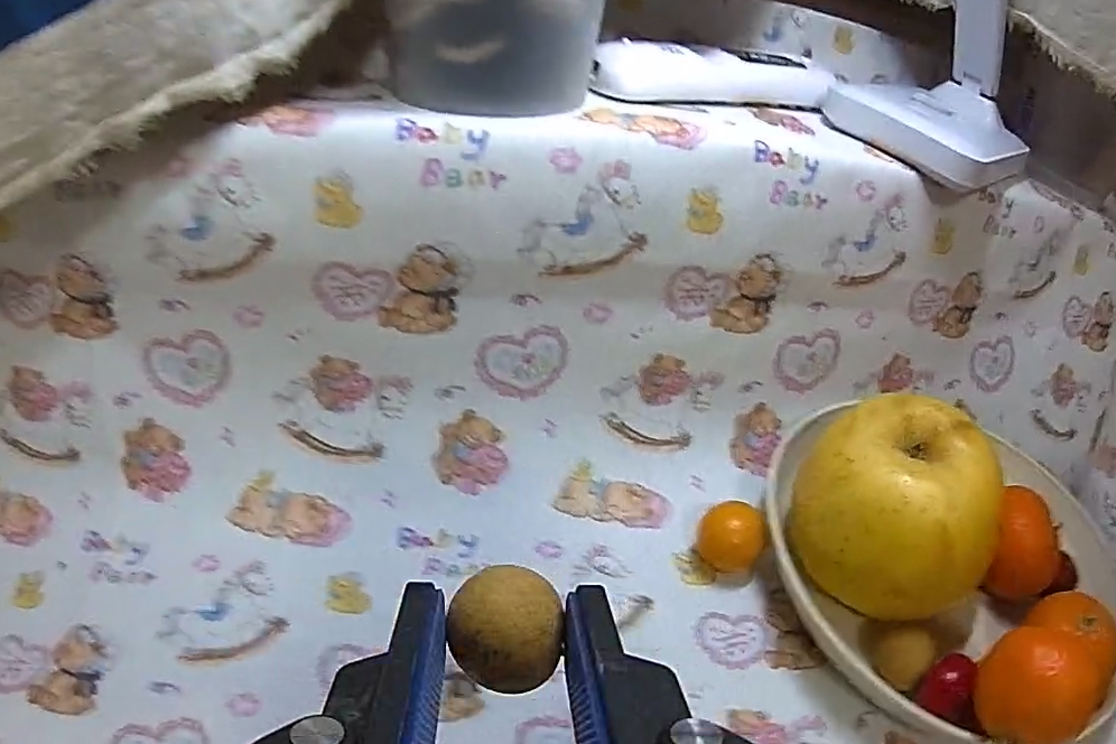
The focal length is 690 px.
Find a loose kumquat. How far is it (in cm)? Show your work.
Position in the image: (731, 537)
Edges: (713, 573), (748, 503)
Apparent span = √((748 - 713)² + (573 - 503)²) = 78 px
Physical span ≈ 2.9 cm
Depth = focal length · physical span / apparent span = 690 · 2.9 / 78 = 25.7 cm
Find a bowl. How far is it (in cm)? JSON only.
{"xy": [792, 576], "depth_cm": 22.0}
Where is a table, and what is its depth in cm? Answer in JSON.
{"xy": [277, 464], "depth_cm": 26.9}
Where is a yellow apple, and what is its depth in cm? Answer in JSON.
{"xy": [899, 509], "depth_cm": 19.3}
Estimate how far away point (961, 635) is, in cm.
22.3
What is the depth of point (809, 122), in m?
0.27
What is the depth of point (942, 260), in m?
0.27
